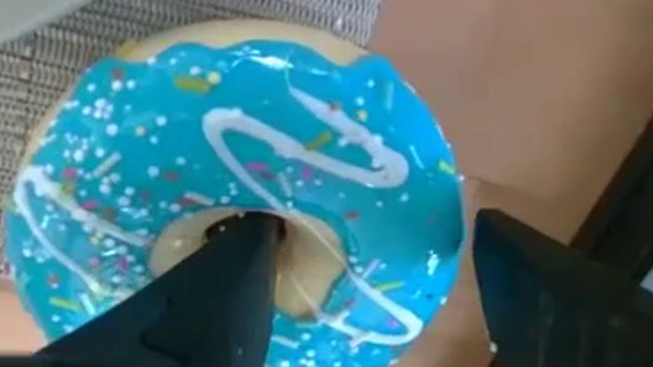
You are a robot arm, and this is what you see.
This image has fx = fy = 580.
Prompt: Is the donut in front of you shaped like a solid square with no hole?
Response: No, the donut is round and has a hole in the middle.

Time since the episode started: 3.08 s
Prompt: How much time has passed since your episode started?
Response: 3.08 s have passed since the episode started.

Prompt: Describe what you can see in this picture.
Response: A large donut with icing, sprinkles and a drizzled squiggle sits close to the camera, with dark gripper fingers at the lower edge, one of them over the donut's hole, and a brown surface and a woven grey material behind it.

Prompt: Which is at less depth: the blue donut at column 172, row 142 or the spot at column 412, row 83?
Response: the blue donut at column 172, row 142

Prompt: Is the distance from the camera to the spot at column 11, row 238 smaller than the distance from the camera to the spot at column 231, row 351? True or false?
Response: false

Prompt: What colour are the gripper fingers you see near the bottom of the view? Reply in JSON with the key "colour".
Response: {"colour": "black"}

